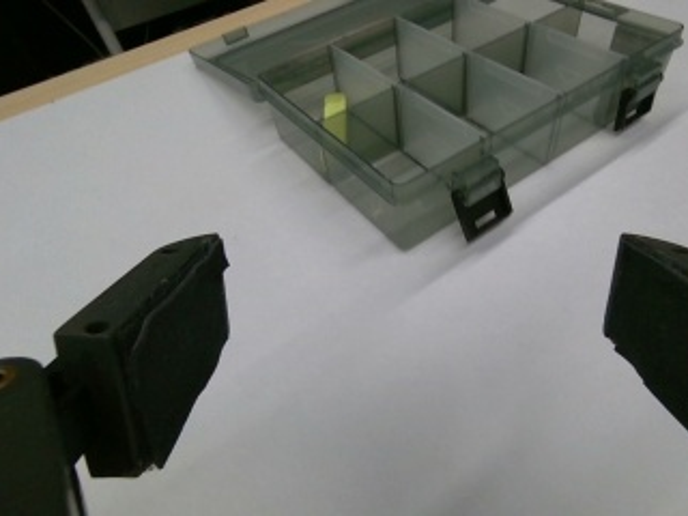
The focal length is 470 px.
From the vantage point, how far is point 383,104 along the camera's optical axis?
0.772 feet

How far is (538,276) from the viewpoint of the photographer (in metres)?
0.194

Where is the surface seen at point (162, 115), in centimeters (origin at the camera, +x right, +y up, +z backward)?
(-12.3, 9.8, -33.0)

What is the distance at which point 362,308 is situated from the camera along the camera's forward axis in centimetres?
19.8

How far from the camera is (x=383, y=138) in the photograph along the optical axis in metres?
0.251

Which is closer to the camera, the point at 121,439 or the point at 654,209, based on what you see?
the point at 121,439

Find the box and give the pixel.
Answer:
(446, 97)

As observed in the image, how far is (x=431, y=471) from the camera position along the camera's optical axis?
151 millimetres

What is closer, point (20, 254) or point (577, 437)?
point (577, 437)

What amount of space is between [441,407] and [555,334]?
0.177 ft

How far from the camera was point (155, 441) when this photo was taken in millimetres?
75

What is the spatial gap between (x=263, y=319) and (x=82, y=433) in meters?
0.133

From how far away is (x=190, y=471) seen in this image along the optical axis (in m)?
0.164

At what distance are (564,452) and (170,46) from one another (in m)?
0.461

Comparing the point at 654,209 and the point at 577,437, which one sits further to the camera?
the point at 654,209

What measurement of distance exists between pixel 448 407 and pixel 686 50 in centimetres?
30.2

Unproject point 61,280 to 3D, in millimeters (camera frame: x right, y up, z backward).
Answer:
(-135, -11, -236)

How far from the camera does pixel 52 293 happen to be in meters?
0.231
